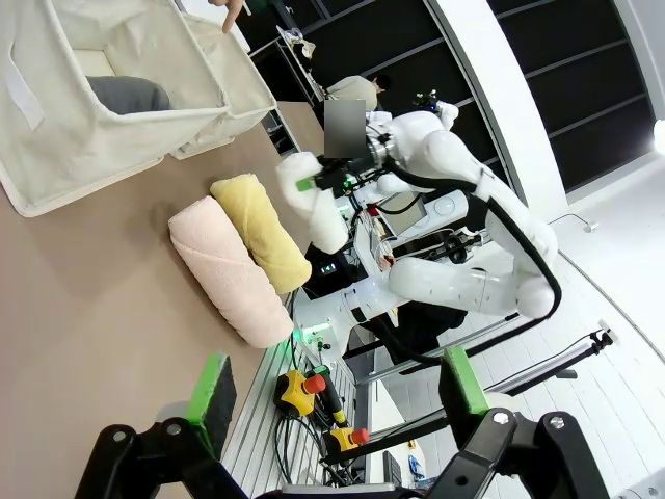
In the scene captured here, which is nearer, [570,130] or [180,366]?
[180,366]

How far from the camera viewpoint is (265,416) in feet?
2.317

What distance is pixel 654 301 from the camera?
7.636 feet

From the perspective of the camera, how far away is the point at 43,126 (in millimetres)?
218

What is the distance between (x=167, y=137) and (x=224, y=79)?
0.440 meters

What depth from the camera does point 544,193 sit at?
13.892ft

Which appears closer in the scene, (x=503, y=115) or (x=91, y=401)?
(x=91, y=401)

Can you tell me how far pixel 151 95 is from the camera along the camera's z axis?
394 millimetres

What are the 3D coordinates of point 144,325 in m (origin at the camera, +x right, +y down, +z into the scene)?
(-0.190, 0.072, 0.351)

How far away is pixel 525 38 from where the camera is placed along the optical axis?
11.688 ft

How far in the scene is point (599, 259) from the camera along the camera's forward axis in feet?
10.501

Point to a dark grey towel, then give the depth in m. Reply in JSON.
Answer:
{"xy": [130, 96], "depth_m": 0.357}

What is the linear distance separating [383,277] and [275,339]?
0.567m

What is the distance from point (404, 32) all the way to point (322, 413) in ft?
14.600

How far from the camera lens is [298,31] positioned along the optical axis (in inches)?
158.37

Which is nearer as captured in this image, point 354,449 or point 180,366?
point 180,366

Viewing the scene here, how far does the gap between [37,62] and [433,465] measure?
261.9 cm

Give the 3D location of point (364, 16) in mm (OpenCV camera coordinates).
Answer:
(412, -2919, 3949)
